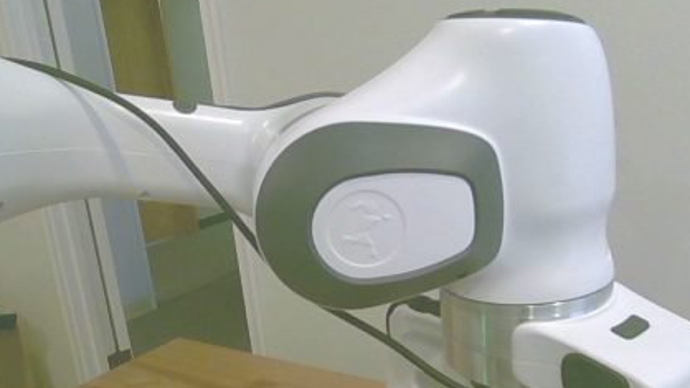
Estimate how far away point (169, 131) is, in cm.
37.8
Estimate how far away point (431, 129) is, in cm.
27.4
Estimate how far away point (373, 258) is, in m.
0.28
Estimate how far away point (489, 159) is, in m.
0.27
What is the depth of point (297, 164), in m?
0.28
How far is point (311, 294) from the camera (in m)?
0.30
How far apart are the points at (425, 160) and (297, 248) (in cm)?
6.5
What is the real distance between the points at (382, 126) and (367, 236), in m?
0.05
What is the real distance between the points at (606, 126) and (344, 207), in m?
0.12
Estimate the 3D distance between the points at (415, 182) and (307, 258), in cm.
5.6
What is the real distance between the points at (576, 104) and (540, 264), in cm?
7.2
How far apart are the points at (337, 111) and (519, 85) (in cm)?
7.8
